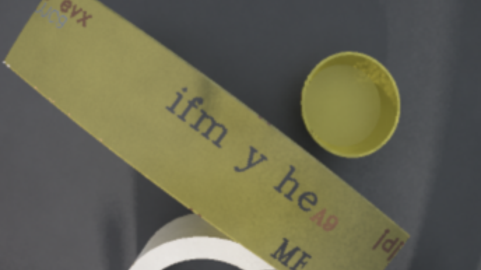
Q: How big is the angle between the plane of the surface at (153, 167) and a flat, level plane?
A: Roughly 0°
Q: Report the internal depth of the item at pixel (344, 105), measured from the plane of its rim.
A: Roughly 19 millimeters
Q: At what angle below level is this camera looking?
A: Roughly 87°
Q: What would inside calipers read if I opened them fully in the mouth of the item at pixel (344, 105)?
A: Roughly 57 millimeters
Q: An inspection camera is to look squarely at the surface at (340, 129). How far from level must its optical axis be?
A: Roughly 90°
